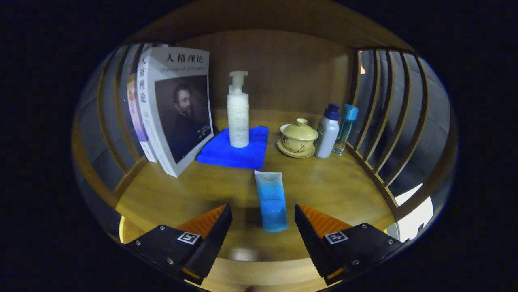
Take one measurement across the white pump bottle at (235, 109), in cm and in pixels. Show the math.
Physical span ≈ 4.3 cm
Opposite edges: (226, 109), (249, 109)
Span in pixels = 249 − 226 = 23 px
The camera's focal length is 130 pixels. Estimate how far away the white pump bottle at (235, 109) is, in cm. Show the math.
Distance from the camera = focal length × physical span ÷ span in pixels = 130 × 4.3 ÷ 23 = 24.3 cm
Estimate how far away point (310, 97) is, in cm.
31.5
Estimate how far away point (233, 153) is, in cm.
25.3
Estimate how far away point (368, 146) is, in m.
0.243
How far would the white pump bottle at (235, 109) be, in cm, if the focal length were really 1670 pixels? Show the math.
Distance from the camera = focal length × physical span ÷ span in pixels = 1670 × 4.3 ÷ 23 = 312.2 cm
